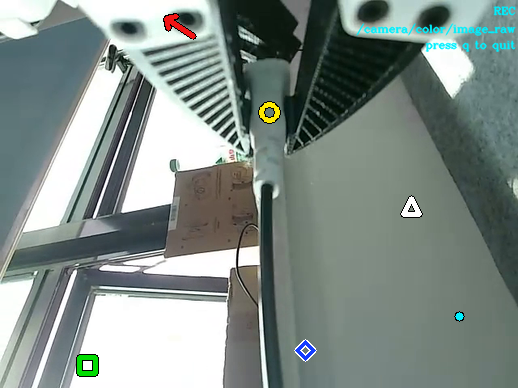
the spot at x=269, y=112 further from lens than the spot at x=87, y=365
no
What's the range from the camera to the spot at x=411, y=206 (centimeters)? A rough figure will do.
50cm
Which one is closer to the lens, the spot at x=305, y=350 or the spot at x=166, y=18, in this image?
the spot at x=166, y=18
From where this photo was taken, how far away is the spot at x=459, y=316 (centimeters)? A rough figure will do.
39cm
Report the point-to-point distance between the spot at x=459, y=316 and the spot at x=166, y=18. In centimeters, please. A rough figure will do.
43cm
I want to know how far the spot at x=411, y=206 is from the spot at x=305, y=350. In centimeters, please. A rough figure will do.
24cm
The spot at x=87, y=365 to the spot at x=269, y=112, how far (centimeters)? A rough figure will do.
83cm
